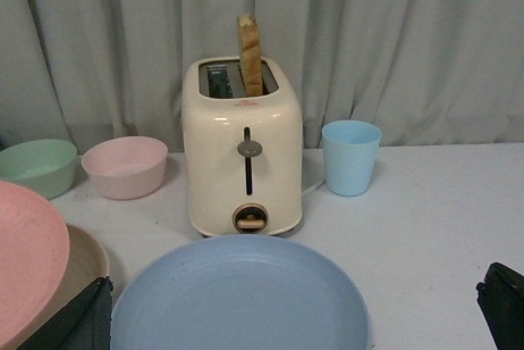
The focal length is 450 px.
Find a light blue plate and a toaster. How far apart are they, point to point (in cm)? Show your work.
Light blue plate: at (242, 331), depth ≈ 41.4 cm
Toaster: at (244, 141), depth ≈ 44.8 cm
Offset in the image plane ≈ 17.7 cm
Depth offset = 44.8 − 41.4 = 3.4 cm
Distance = √(offset in the image plane² + depth offset²) = √(17.7² + 3.4²) = 18.0 cm
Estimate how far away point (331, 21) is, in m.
0.621
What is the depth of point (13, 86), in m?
0.646
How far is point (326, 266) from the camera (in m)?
0.456
